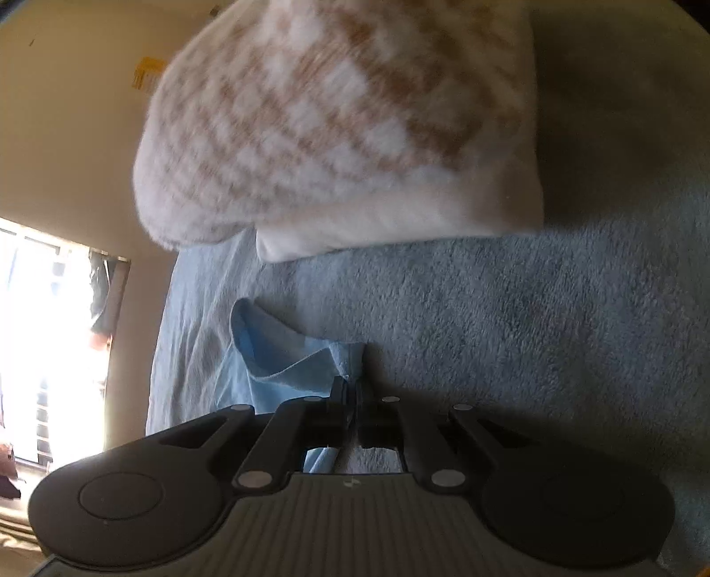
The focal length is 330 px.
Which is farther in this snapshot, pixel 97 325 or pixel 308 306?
pixel 97 325

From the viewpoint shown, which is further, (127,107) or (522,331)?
(127,107)

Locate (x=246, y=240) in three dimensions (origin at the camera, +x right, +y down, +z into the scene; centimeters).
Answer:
(-10.7, -6.7, 31.6)

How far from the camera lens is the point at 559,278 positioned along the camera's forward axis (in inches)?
3.56

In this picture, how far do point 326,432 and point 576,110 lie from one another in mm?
146

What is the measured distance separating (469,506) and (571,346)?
0.201 ft

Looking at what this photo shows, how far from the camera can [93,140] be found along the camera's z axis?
0.969m

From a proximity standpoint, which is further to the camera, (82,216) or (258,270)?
(82,216)

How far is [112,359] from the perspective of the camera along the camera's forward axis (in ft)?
3.879

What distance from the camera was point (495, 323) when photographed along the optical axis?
0.106 metres

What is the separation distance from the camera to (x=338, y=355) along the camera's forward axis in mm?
153

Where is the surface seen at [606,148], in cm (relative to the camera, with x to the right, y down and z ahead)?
(8.8, -5.5, 8.1)

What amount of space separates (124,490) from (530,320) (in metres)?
0.117

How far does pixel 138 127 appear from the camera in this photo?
1079mm

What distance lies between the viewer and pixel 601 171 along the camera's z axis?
0.269ft

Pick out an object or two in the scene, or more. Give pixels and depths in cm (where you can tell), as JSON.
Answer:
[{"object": "sleeve", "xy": [284, 350], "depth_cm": 18.9}, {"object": "checked white-and-tan knit", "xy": [333, 111]}]

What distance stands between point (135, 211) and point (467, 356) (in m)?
1.500

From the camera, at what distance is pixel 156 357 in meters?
0.656
